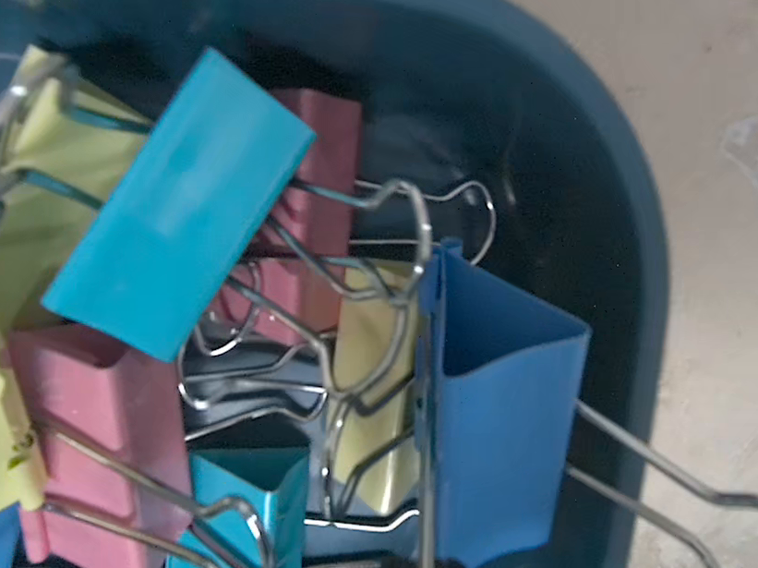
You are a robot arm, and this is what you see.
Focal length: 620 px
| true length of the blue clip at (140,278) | 5.0 centimeters |
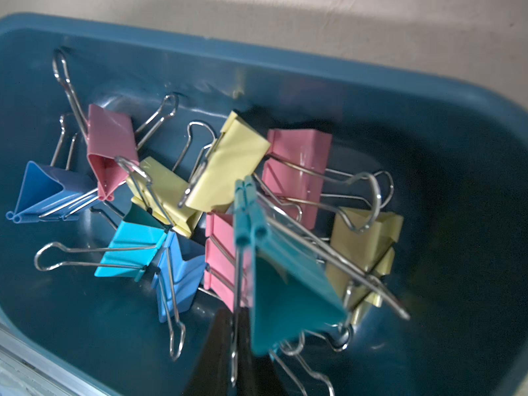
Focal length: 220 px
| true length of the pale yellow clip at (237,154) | 5.0 centimeters |
